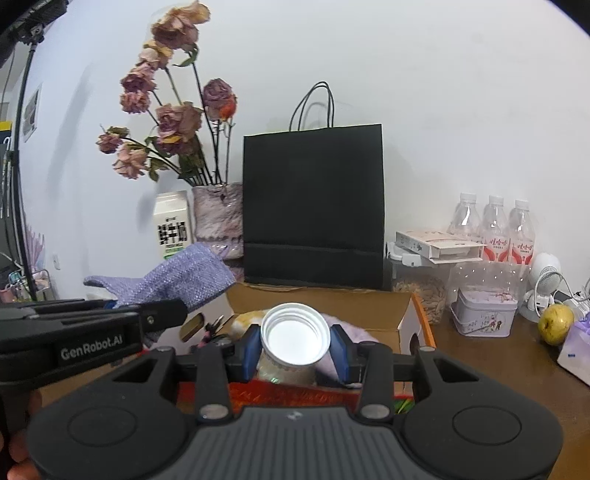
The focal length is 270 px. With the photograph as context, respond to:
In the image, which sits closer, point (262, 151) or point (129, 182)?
point (262, 151)

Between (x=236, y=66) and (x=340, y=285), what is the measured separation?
21.89 inches

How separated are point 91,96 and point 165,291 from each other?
1132 millimetres

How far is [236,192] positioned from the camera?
501 millimetres

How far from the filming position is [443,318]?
0.448 m

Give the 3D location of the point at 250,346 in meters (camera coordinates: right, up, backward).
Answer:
(-0.019, -0.034, -0.111)

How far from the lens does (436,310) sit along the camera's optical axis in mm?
421

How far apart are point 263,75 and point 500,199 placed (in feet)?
1.829

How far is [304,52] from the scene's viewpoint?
0.461 m

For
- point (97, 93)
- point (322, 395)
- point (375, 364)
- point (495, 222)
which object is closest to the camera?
point (375, 364)

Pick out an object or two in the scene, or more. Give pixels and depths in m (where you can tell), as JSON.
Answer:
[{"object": "white-capped jar", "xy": [295, 334], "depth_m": 0.143}, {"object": "tin", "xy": [483, 312], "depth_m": 0.363}, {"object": "pear", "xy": [555, 323]}]

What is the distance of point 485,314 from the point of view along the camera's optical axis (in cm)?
36.2

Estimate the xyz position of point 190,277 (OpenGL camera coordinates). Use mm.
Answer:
(-78, -8, -193)

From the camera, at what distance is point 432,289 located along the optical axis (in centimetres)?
41.6

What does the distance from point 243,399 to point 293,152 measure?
1.237 feet

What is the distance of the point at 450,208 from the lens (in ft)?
1.528

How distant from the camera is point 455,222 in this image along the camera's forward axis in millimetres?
459

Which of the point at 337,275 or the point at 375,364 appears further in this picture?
the point at 337,275
